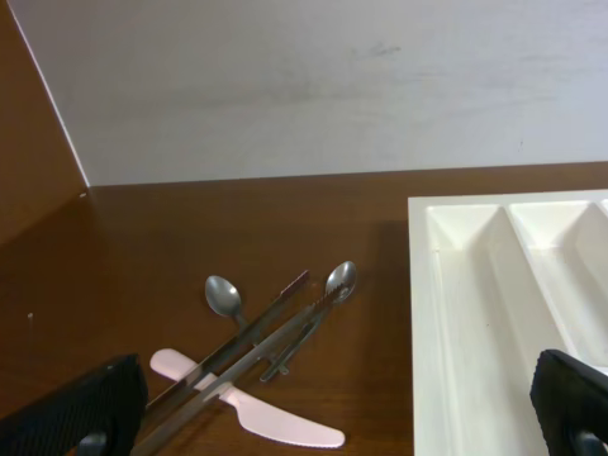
The displacement from the fingertips to the pale pink plastic knife in the end-effector frame is 0.051 m to the left, 0.163 m down and 0.119 m forward.
